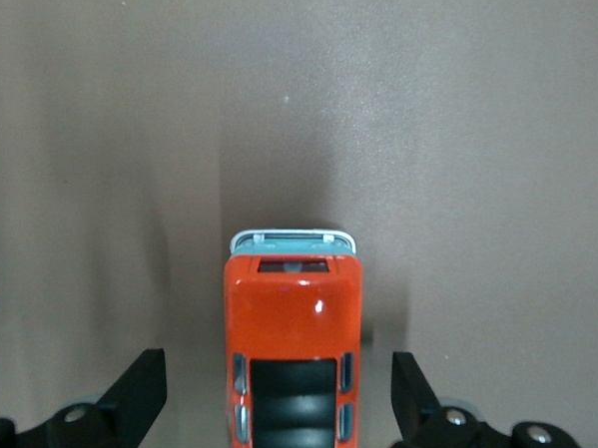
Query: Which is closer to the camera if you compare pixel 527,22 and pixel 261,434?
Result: pixel 261,434
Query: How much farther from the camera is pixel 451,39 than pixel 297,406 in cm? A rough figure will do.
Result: 3
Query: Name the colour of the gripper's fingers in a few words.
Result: Black
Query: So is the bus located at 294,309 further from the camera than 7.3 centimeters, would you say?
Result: yes
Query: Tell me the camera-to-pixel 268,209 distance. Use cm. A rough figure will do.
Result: 16
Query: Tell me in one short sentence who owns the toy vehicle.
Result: The photo doesn't show who owns the toy vehicle, so I can't tell.
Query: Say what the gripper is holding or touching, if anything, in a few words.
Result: Nothing
